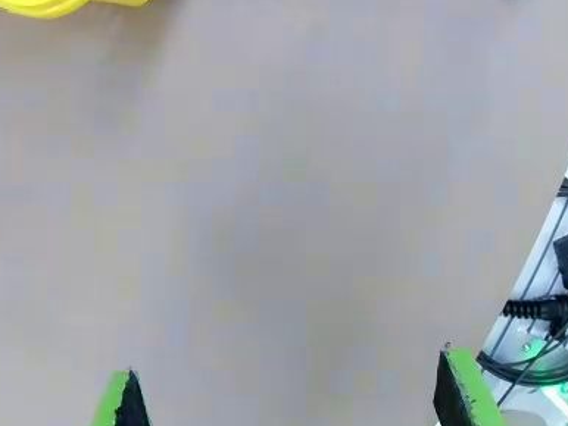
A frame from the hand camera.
Operator: Compute the depth of pixel x=386, y=370 in camera coordinates.
Options: 89 cm | 42 cm | 190 cm
Robot: 42 cm
Operator: camera distance: pixel x=111, y=38 less than pixel x=33, y=410?
Options: No | Yes
Robot: Yes
Operator: Guess how far pixel x=403, y=247 is from the lens.
Options: 40 cm | 26 cm
Robot: 40 cm
